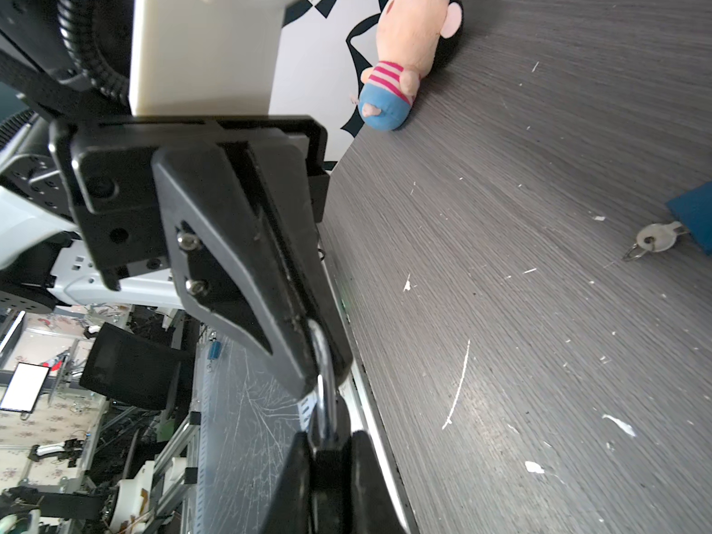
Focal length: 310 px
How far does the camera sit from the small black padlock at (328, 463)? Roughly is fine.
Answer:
76 millimeters
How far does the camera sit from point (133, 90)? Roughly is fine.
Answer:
95 millimeters
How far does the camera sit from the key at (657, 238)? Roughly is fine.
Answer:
216 millimeters
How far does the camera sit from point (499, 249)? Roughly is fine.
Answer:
299 millimeters
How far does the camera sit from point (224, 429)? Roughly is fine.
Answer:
587 millimeters
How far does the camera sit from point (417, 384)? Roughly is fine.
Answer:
316 millimeters
